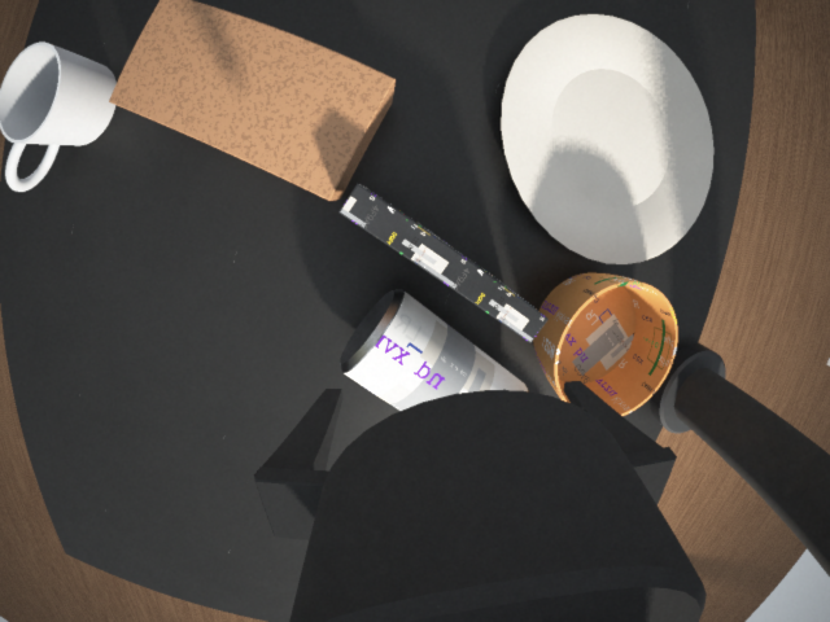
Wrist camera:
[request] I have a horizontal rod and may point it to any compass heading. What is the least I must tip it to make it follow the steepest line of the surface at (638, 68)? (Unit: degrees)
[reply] ~22°
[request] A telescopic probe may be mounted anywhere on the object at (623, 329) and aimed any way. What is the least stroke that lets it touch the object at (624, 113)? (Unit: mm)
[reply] ~8 mm
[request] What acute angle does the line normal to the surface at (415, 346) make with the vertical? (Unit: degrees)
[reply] ~29°
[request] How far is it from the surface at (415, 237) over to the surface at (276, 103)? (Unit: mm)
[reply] ~106 mm
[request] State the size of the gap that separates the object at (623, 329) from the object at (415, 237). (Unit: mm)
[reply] ~30 mm
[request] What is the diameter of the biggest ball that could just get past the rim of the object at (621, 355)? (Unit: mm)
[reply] ~101 mm
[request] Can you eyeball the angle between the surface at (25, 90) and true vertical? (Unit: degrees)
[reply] ~1°
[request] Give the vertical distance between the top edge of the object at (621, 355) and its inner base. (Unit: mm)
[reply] ~49 mm
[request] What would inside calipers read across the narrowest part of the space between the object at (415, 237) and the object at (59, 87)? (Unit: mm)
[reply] ~209 mm
